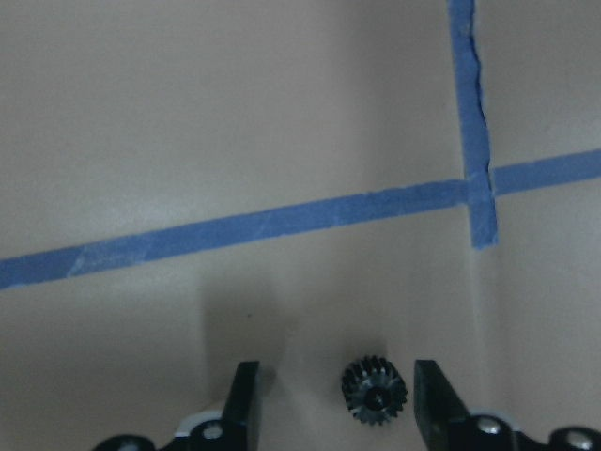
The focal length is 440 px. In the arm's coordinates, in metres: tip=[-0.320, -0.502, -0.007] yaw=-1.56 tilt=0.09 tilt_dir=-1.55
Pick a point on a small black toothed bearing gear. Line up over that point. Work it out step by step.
Small black toothed bearing gear: at (375, 391)
Going straight down, the gripper lands at: (336, 383)
Gap right in the image ≈ 0.012 m
Gap up in the image ≈ 0.001 m
Image right, in the arm's axes = (cos(yaw), sin(yaw)) = (cos(-1.56), sin(-1.56)) = (0.011, -1.000)
Image up, in the arm's axes = (-sin(yaw), cos(yaw)) = (1.000, 0.011)
Move = gap right × image right + gap up × image up = 0.012 × (0.011, -1.000) + 0.001 × (1.000, 0.011) = (0.001, -0.012) m
New position = tip + move = (-0.320, -0.502) + (0.001, -0.012) = (-0.319, -0.514) m
Length of the move = √(0.001² + (-0.012)²) = 0.012 m
Lined up already (within 0.02 m)? 0.012 < 0.02, so yes
